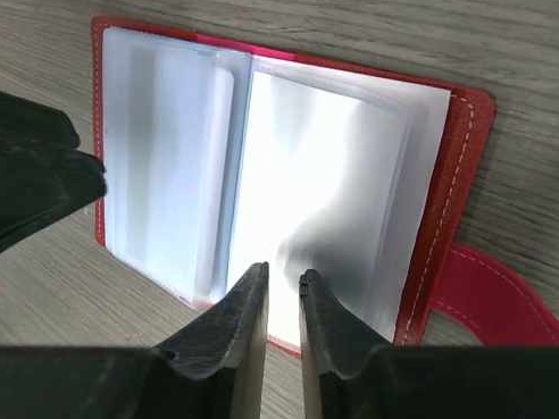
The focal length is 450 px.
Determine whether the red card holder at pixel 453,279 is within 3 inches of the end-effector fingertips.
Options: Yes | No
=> Yes
